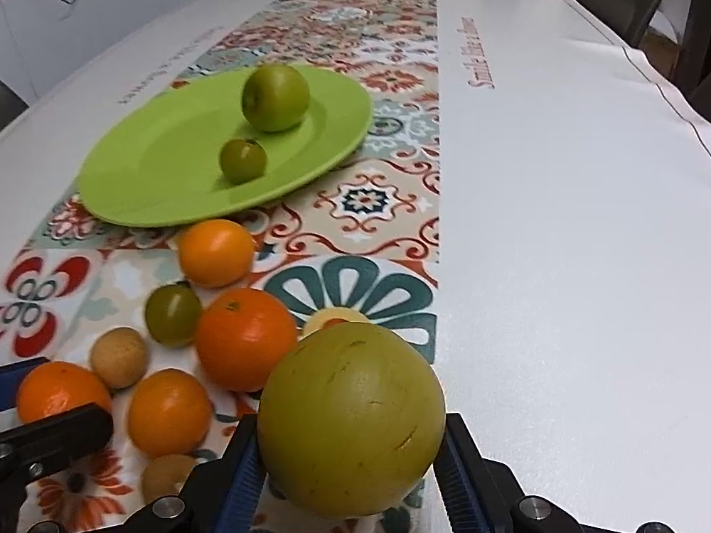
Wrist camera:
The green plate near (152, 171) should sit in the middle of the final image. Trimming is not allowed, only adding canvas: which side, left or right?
left
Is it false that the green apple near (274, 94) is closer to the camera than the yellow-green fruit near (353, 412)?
yes
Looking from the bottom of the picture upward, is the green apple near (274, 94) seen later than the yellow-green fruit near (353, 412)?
yes
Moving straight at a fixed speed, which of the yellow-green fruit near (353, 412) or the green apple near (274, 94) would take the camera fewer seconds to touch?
the yellow-green fruit
